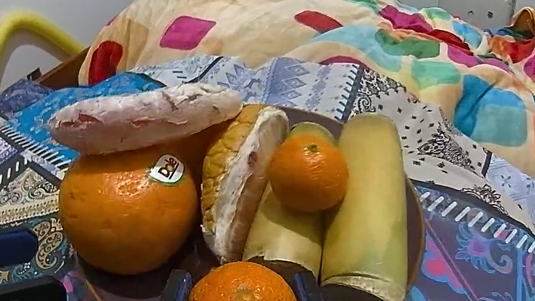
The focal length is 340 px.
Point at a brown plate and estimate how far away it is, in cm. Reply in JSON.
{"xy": [121, 297], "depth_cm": 14.4}
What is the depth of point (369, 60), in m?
0.389
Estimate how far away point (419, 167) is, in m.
0.218
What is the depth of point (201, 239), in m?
0.179
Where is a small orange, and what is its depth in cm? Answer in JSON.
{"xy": [307, 170], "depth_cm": 13.1}
